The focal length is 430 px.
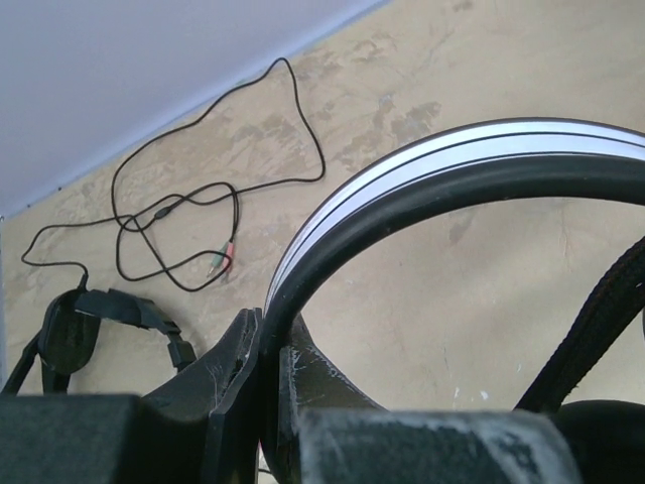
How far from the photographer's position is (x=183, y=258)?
0.500 meters

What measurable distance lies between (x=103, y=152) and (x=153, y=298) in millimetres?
261

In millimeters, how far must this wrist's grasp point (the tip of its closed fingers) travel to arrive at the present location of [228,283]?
337

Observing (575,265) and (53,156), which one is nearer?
(575,265)

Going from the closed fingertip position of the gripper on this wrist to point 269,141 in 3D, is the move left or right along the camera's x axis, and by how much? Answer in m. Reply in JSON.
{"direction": "left", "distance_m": 0.050}

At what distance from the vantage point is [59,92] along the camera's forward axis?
51.9cm

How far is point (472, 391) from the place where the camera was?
374 millimetres

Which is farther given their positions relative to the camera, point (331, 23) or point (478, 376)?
point (331, 23)

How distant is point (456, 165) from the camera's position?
0.326 feet

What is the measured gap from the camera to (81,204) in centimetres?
57.9

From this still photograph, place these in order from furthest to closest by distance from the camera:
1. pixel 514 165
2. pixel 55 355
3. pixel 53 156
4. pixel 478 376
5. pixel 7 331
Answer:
pixel 53 156 > pixel 7 331 > pixel 55 355 > pixel 478 376 > pixel 514 165

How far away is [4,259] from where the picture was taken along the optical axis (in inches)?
22.66

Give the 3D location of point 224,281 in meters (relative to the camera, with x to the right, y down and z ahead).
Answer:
(-0.109, 0.044, 0.475)

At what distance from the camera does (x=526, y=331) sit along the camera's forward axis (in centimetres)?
38.2

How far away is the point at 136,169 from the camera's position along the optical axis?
0.577m

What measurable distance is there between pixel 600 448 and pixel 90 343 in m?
0.486

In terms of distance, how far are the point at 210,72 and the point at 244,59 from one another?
5.0 centimetres

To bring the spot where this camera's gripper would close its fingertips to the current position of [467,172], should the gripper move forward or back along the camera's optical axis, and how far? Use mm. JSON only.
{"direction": "back", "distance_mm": 52}

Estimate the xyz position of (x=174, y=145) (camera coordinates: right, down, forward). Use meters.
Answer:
(-0.201, -0.131, 0.578)

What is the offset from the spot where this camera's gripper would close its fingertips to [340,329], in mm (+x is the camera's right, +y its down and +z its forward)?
(33, 58, 275)

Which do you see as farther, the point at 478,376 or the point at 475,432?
the point at 478,376

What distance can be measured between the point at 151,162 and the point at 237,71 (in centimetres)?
17.4

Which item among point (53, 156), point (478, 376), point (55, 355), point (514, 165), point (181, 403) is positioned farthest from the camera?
point (53, 156)

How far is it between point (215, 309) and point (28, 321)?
263 mm

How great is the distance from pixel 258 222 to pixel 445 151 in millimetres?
401

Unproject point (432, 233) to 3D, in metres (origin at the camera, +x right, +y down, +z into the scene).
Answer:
(0.109, -0.008, 0.438)

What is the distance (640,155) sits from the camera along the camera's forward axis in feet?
0.321
